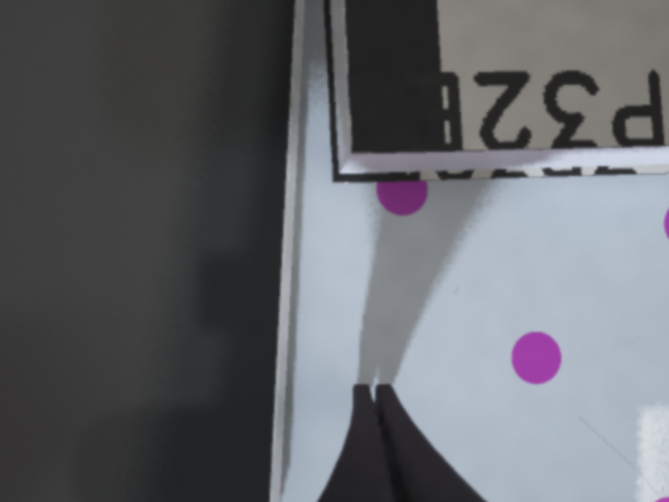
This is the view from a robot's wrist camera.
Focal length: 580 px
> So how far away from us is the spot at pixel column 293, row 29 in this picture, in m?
Close to 0.118 m.
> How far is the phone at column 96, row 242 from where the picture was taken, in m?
It's 0.110 m away.
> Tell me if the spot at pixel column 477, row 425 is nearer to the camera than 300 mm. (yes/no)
yes
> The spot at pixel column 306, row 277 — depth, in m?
Around 0.123 m.
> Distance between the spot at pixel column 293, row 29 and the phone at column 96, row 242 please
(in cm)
It comes to 5.8 cm.
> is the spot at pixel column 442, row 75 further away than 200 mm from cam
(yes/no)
no
